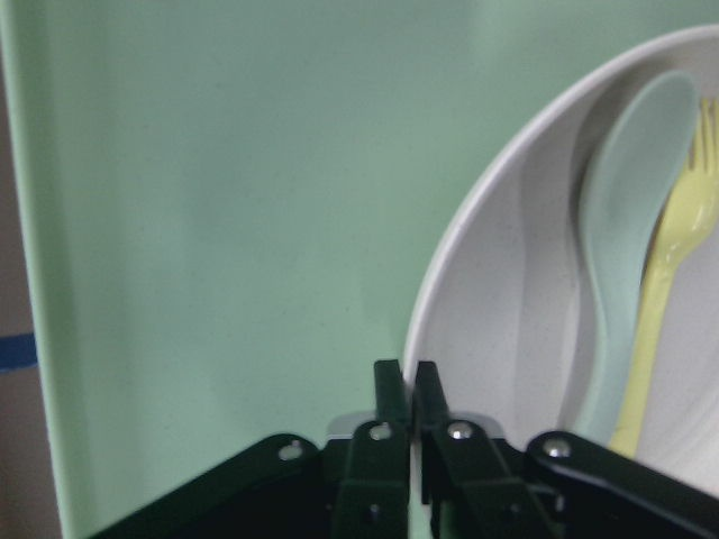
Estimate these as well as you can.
point (169, 92) depth (from camera):
14.3 centimeters
point (531, 198) depth (from camera):
17.0 centimeters
point (644, 451) depth (from camera):
22.3 centimeters
point (139, 225) depth (from camera):
14.8 centimeters
